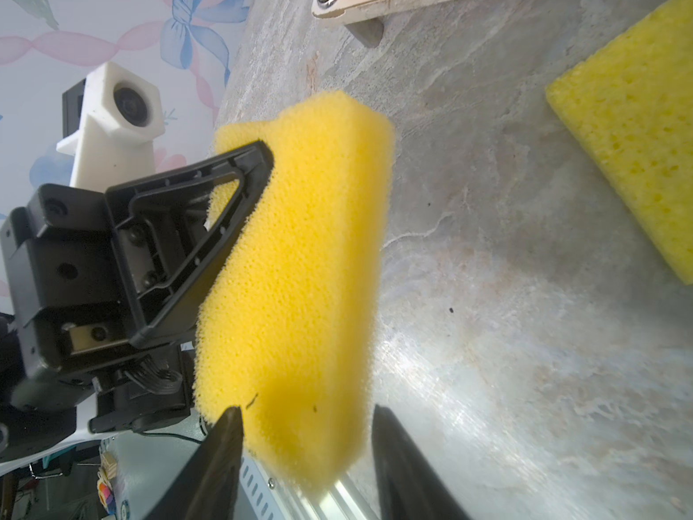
<question>Turn the image a quarter turn anticlockwise: which of the lemon sponge at x=655, y=105 or the pale sponge at x=286, y=314 is then nearer the right-hand edge?</question>
<answer>the pale sponge</answer>
<question>Suppose the lemon sponge at x=655, y=105 were carried across to the other side of the gripper. Would the gripper then be to the left of it, as the camera sees it?</question>
<answer>no</answer>
<question>If the picture were reflected across its vertical centre line, is the lemon sponge at x=655, y=105 then to the right or left of the pale sponge at x=286, y=314?</question>
<answer>left</answer>
<question>Using a heat-style depth colormap where near is light and far is dark, would the pale sponge at x=286, y=314 or the lemon sponge at x=655, y=105 be the darker patch? Answer the pale sponge at x=286, y=314 or the lemon sponge at x=655, y=105.</question>
<answer>the lemon sponge</answer>
